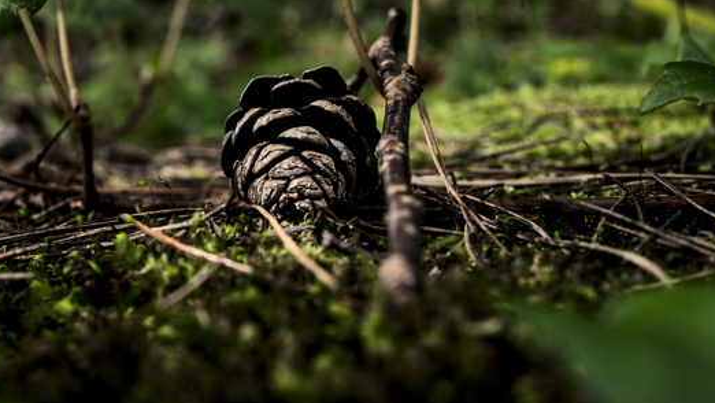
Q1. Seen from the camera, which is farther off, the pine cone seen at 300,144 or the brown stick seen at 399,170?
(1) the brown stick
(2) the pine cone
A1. (2)

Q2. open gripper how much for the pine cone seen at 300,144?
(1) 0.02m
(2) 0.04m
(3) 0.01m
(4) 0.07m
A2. (2)

